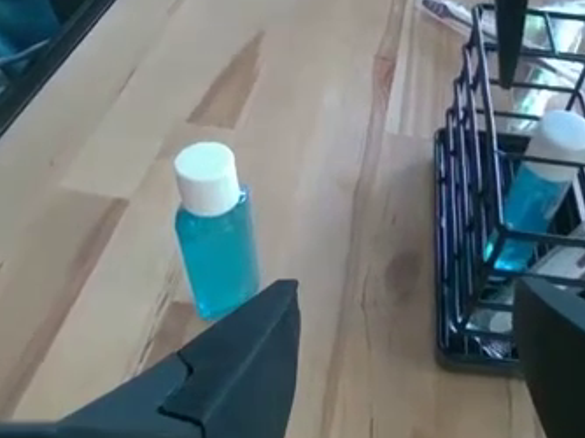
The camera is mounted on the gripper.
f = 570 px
In this image, the white round cap seen at x=204, y=160 sits on the gripper's left.
The distance between the lens and the white round cap seen at x=204, y=160 is 21.4 cm.
